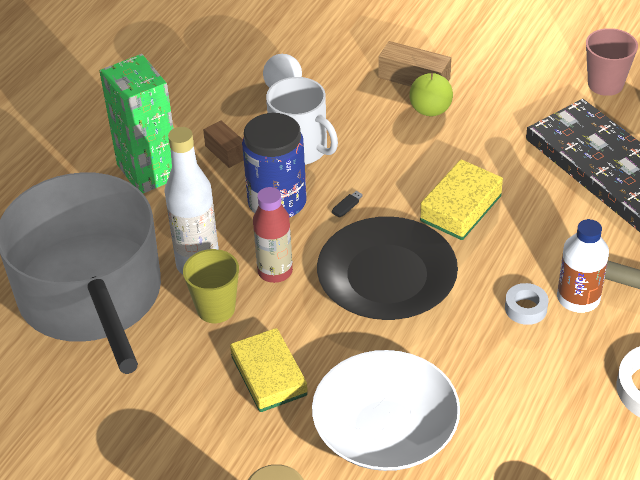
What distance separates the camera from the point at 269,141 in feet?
5.95

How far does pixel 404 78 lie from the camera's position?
2087 millimetres

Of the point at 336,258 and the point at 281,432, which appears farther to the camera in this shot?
the point at 336,258

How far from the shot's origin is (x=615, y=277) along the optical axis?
1.79 meters

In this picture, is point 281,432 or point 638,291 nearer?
point 281,432

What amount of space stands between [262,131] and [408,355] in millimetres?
375

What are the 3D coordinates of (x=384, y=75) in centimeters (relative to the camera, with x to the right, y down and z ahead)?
(10.0, -25.4, 210.1)

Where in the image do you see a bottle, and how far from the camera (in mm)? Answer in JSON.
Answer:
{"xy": [188, 200], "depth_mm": 1728}

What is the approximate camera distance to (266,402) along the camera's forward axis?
1.66 meters

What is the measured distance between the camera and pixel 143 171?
1918 millimetres

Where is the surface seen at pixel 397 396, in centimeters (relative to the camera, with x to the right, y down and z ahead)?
(9.6, 19.3, 167.7)

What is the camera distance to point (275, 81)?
205.4 centimetres

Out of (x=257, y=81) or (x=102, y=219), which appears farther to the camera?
(x=257, y=81)

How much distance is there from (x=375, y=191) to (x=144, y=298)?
14.91 inches

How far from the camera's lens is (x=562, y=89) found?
2.08 meters

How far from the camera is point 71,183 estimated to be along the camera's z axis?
1.82 meters

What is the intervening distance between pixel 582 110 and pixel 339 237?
1.424 feet

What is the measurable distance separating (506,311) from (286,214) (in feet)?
1.02

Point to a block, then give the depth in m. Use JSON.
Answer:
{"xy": [410, 63], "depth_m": 2.065}
